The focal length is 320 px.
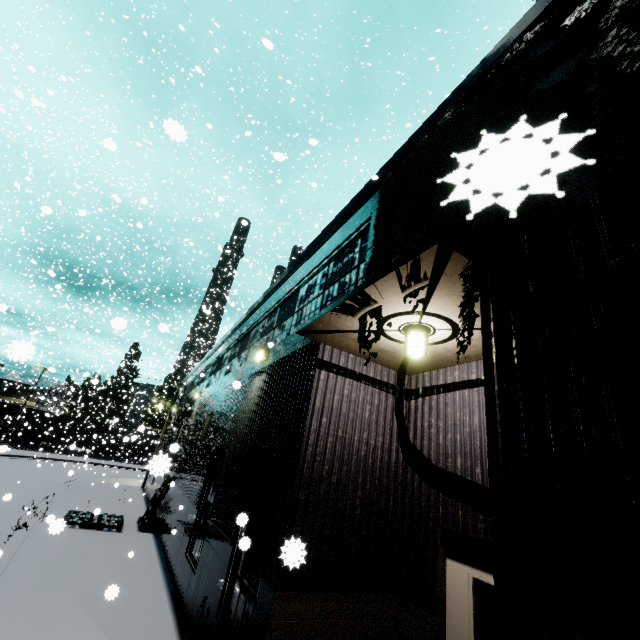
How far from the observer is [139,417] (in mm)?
60875

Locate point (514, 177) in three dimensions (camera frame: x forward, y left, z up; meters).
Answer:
(0.44, -0.27, 0.20)

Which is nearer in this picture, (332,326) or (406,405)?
(332,326)

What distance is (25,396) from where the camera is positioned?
4744 centimetres

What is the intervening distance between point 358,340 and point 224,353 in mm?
11251

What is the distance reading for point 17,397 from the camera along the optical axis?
4697 cm

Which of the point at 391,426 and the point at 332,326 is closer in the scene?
the point at 332,326

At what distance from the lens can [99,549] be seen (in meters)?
9.54

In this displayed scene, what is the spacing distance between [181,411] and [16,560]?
1222 cm

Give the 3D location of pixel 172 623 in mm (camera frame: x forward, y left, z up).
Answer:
(6301, 2904, -5976)

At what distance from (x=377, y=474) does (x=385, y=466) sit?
21cm

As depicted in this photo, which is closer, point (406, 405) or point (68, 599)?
point (406, 405)

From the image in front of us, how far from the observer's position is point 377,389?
575cm

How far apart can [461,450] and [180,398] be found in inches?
894

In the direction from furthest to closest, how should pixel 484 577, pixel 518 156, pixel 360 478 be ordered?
1. pixel 360 478
2. pixel 484 577
3. pixel 518 156

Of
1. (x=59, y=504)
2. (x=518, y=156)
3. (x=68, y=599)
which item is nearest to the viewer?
(x=518, y=156)

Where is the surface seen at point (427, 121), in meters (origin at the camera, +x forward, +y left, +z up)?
(4.61, -1.55, 2.86)

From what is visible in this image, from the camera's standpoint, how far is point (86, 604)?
6395mm

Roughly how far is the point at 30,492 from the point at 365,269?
21719mm

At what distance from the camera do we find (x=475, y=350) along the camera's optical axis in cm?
468

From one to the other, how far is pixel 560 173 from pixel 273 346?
6341 millimetres

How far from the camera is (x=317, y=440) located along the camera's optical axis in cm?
490

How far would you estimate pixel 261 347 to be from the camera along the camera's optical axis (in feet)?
30.6
